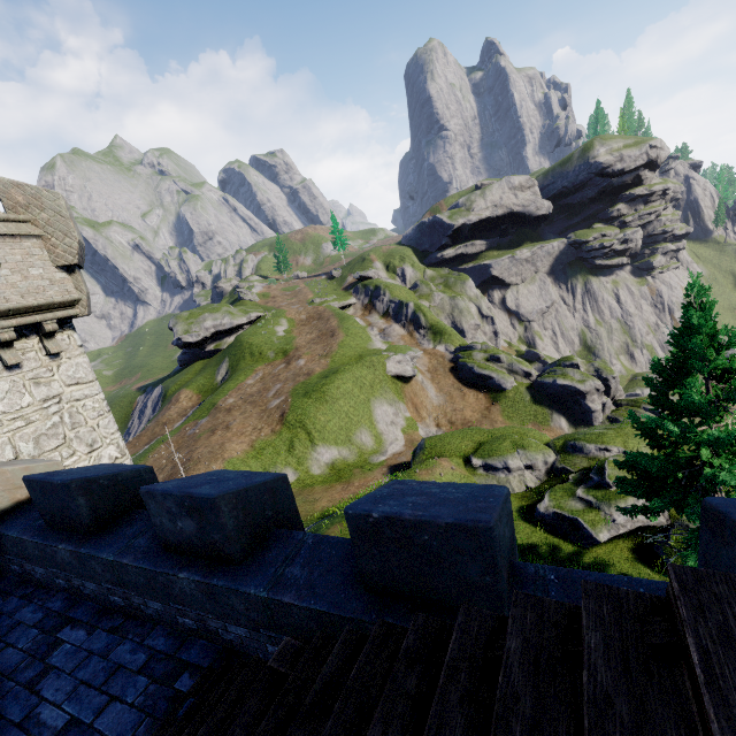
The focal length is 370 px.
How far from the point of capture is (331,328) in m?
47.3

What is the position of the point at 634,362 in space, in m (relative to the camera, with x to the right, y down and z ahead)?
(46.84, -0.91, 64.75)

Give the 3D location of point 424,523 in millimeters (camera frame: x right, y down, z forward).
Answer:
(480, 1313, 3102)

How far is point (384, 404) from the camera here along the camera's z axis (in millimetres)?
35625

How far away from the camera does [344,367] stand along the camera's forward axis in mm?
36094

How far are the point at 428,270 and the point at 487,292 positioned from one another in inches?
469

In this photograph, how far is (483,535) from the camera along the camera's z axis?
291 cm

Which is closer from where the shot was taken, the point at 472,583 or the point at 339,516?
the point at 472,583

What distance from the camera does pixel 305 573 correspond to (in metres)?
4.07

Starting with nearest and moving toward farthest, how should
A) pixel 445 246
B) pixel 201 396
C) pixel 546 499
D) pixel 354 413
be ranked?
pixel 546 499, pixel 354 413, pixel 201 396, pixel 445 246

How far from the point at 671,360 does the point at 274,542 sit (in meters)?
14.1

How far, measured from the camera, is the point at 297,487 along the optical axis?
28453 millimetres

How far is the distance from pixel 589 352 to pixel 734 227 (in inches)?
1968

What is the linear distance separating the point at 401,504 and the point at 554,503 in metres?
19.4

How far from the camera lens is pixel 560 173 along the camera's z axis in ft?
226

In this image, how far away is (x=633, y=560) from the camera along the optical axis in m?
16.8

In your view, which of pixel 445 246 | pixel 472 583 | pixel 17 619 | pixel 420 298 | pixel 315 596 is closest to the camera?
pixel 472 583

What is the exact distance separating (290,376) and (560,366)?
27.6 m

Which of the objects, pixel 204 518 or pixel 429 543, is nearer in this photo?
pixel 429 543

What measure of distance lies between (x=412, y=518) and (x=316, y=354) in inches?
1560

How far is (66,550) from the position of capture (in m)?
5.52

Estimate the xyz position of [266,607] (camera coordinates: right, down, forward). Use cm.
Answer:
(-109, 258, 396)
